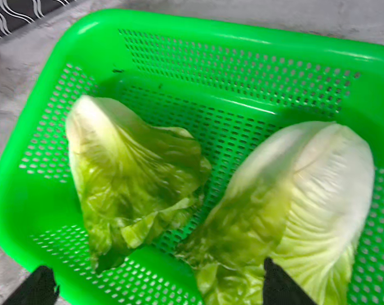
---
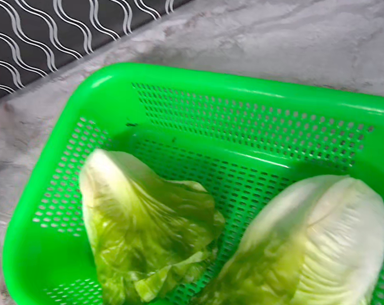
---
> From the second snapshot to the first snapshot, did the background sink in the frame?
no
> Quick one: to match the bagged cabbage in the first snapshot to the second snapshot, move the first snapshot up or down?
down
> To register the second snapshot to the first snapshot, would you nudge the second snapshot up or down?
up
